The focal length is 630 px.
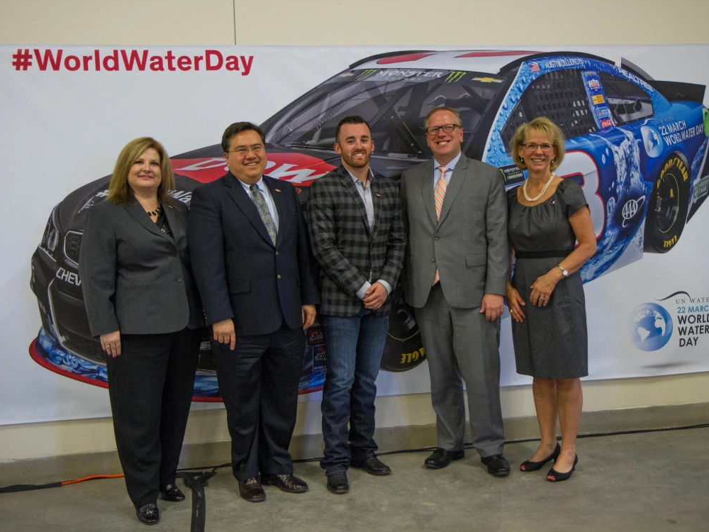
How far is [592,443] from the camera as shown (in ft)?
10.6

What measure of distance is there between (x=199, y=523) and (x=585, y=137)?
259 cm

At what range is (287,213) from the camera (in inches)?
105

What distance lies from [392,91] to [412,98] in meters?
0.11

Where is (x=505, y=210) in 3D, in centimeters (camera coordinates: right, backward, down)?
(69, -284, -25)

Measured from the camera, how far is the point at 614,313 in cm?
341

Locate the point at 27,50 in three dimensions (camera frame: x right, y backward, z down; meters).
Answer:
(-1.51, -2.87, -0.99)

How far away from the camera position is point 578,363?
274 cm

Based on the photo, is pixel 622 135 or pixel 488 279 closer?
pixel 488 279

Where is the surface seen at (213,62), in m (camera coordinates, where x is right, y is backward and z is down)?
(-0.68, -3.00, -0.98)

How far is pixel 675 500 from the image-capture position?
256cm

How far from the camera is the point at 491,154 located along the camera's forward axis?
125 inches

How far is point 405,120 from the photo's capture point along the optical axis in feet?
10.4

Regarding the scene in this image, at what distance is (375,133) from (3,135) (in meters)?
1.74

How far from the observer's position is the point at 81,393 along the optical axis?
301 centimetres

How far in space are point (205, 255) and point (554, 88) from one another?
200 cm

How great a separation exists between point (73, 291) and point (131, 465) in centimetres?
90

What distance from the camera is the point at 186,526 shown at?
2.45m

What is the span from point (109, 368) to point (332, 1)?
2.04 metres
